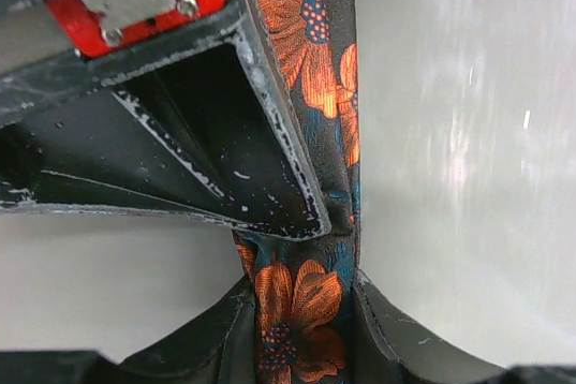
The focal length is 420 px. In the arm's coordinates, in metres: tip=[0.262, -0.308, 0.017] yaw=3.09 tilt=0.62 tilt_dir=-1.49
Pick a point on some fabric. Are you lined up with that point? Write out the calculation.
Fabric: pixel (301, 279)
Going straight down, the gripper lands at: (306, 280)
Error right in the picture: about 0.001 m
Error up in the picture: about 0.010 m
Picture right, in the arm's axes = (cos(yaw), sin(yaw)) = (cos(3.09), sin(3.09)) = (-0.999, 0.052)
Picture up, in the arm's axes = (-sin(yaw), cos(yaw)) = (-0.052, -0.999)
Move = error right * picture right + error up * picture up = 0.001 * (-0.999, 0.052) + 0.010 * (-0.052, -0.999) = (-0.002, -0.010) m
Goal = tip + move = (0.262, -0.308) + (-0.002, -0.010) = (0.260, -0.318) m
Length of the move = sqrt((-0.002)^2 + (-0.010)^2) = 0.010 m
Lined up (within 0.02 m)? 0.010 < 0.02, so yes
